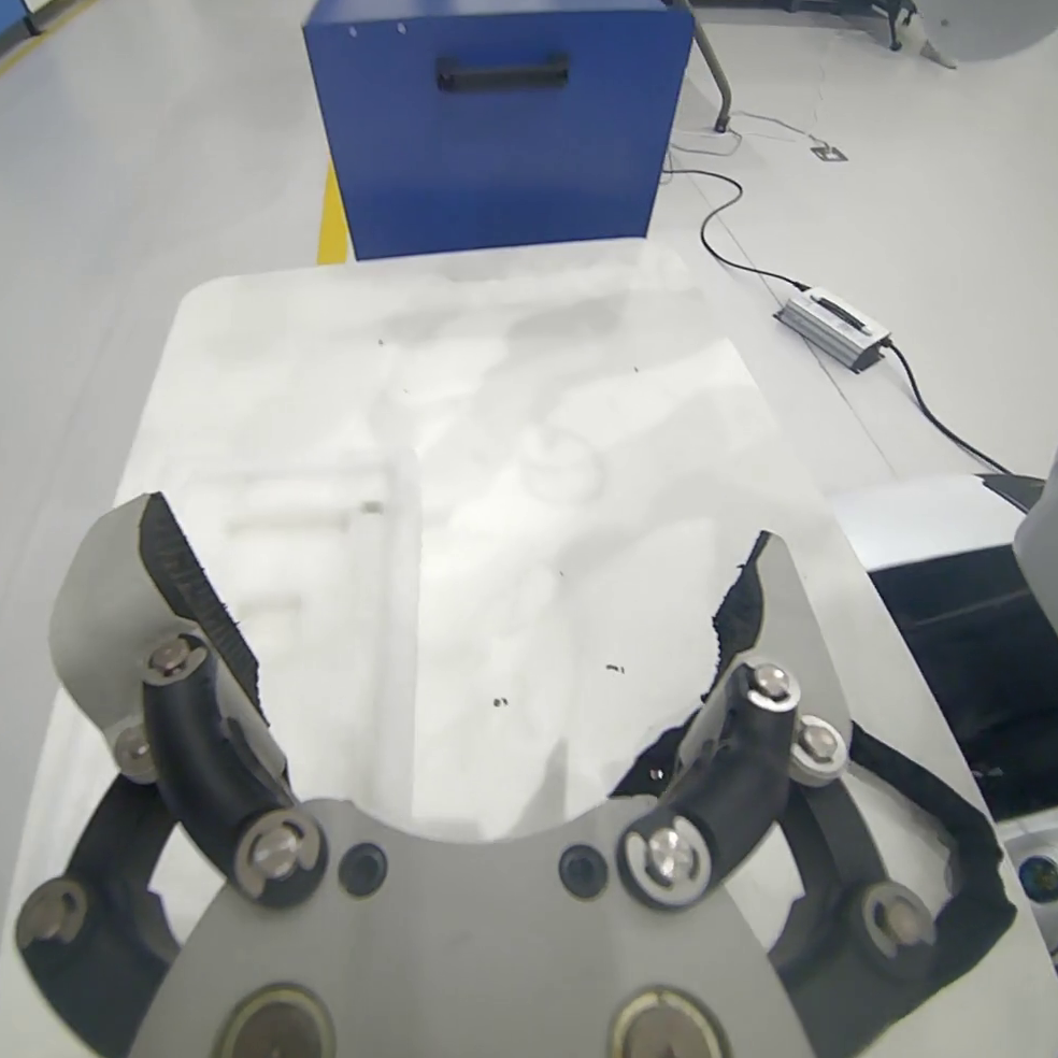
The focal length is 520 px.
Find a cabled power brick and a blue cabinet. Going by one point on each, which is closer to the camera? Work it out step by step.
Cabled power brick: pixel (831, 325), depth ≈ 134.9 cm
Blue cabinet: pixel (497, 91), depth ≈ 54.1 cm
Comparison: 54.1 < 134.9
Answer: blue cabinet
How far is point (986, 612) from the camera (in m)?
0.650
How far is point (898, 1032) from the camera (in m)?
0.233
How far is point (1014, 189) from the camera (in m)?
1.919
